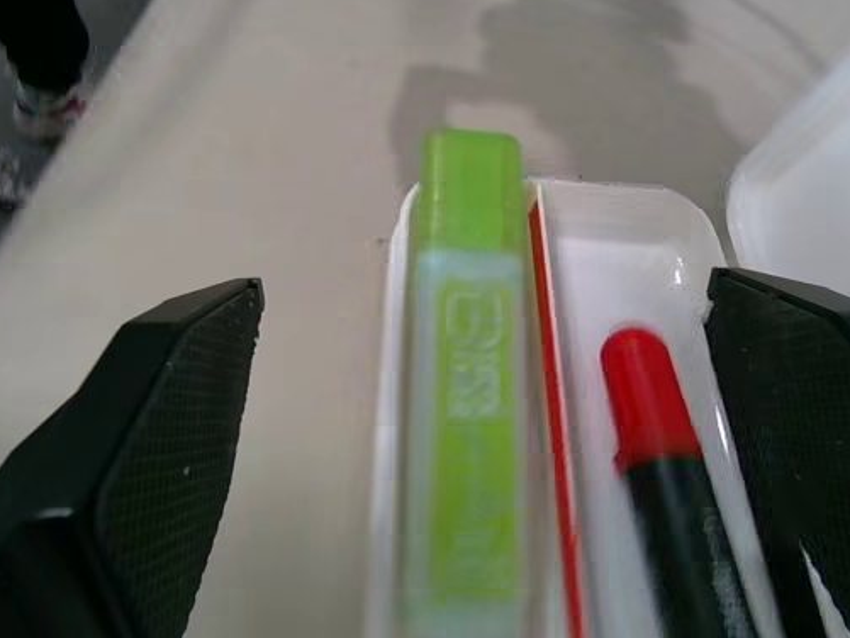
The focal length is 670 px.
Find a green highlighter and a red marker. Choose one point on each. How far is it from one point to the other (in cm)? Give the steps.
Green highlighter: at (467, 421), depth ≈ 16.7 cm
Red marker: at (659, 457), depth ≈ 16.4 cm
Difference in the image plane ≈ 4.8 cm
Depth difference = 16.7 - 16.4 = 0.3 cm
Total distance = sqrt(difference in the image plane^2 + depth difference^2) = sqrt(4.8^2 + 0.3^2) = 4.8 cm
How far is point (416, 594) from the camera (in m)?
0.148
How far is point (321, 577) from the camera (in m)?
0.148
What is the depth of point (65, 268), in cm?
19.7
